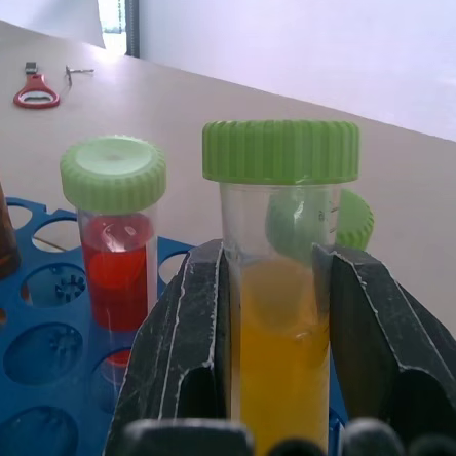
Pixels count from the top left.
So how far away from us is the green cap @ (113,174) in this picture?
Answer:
Roughly 5in.
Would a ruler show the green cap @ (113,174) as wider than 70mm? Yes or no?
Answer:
No
